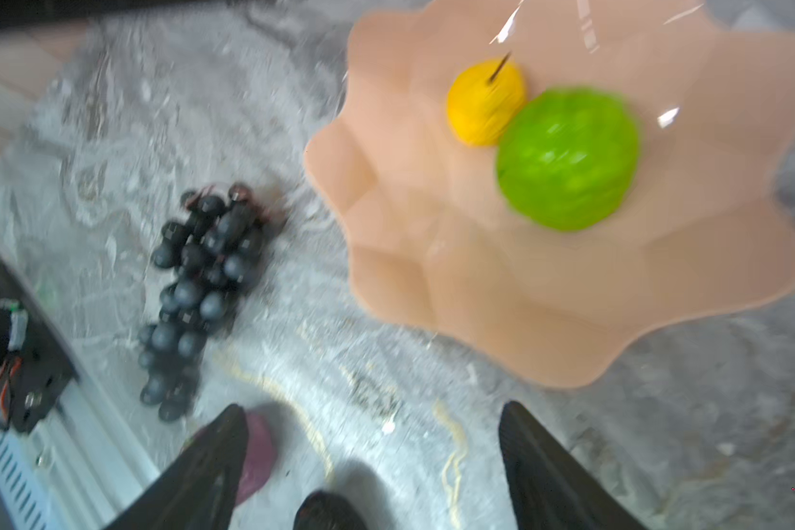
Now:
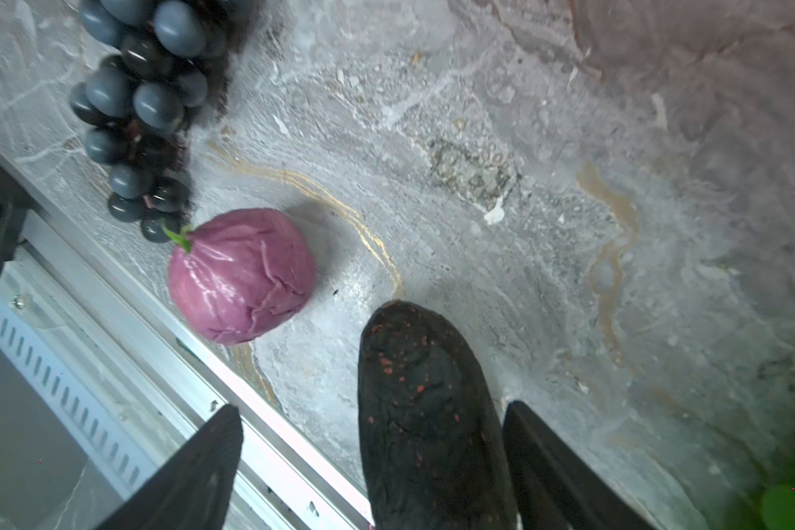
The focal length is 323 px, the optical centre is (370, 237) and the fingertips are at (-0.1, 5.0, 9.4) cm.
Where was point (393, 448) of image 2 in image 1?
out of view
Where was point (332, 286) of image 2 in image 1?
[286, 469]
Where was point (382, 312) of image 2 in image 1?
[310, 498]
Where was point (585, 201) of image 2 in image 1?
[438, 425]
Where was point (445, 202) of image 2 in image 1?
[360, 414]
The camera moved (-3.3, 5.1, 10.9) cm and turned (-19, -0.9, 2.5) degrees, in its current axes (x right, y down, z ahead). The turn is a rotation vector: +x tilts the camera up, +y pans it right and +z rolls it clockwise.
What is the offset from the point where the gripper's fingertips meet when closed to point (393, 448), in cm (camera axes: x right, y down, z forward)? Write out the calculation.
Match in image 1: out of view, so can't triangulate
Depth by eye ~ 10.3 cm
Right of the camera ~ 0.7 cm
Down from the camera ~ 6.3 cm
Offset = (right, down, depth) - fingertips = (0.7, 6.3, 10.3) - (-0.1, 5.0, 9.4) = (0.8, 1.3, 0.9) cm
Between the fingers? maybe
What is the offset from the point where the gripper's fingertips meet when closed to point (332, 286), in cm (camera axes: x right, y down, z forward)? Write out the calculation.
Match in image 1: (286, 469)
Lens distortion: small, but non-square pixels can throw off triangulation
Depth by eye ~ 16.2 cm
Right of the camera ~ -1.9 cm
Down from the camera ~ 2.3 cm
Offset = (right, down, depth) - fingertips = (-1.9, 2.3, 16.2) - (-0.1, 5.0, 9.4) = (-1.8, -2.7, 6.8) cm
Between the fingers? no
